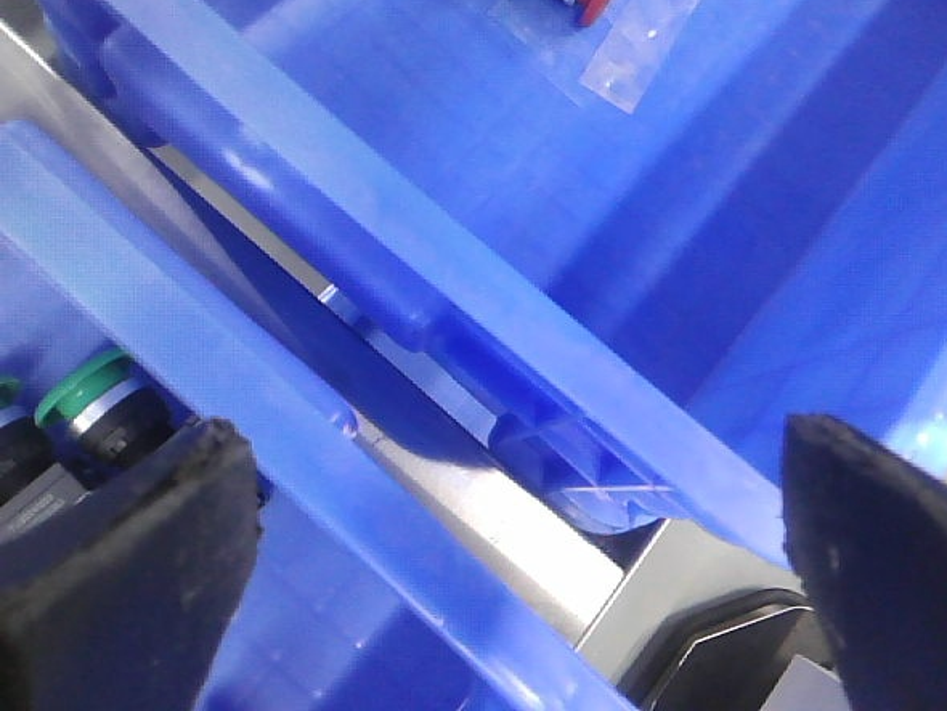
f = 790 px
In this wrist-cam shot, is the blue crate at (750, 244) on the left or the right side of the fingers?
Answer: right
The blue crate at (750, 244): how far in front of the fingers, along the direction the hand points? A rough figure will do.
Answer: around 26 cm
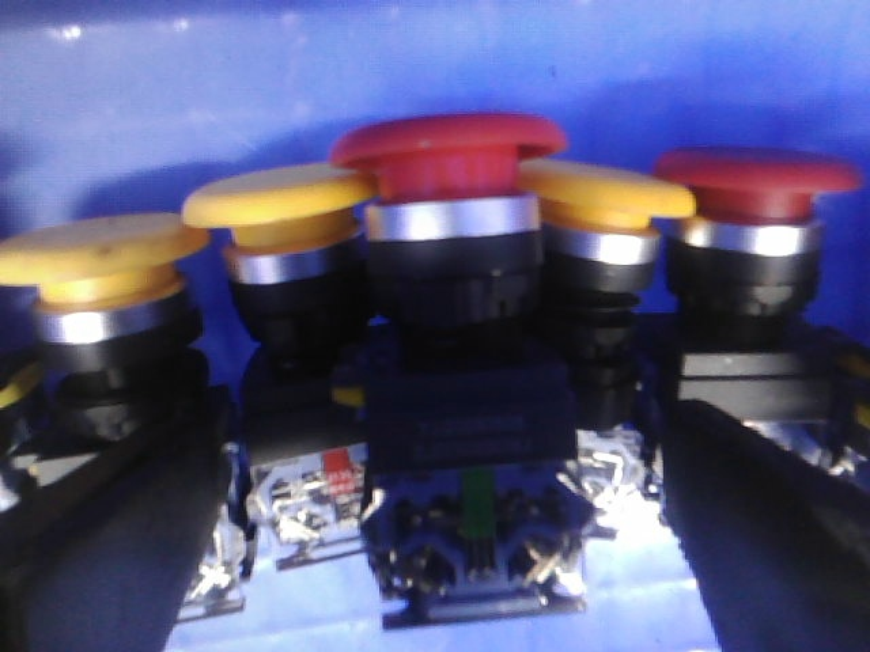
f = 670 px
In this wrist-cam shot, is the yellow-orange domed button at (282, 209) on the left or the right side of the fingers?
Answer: left
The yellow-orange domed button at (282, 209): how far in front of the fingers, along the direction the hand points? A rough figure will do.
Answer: around 1 cm
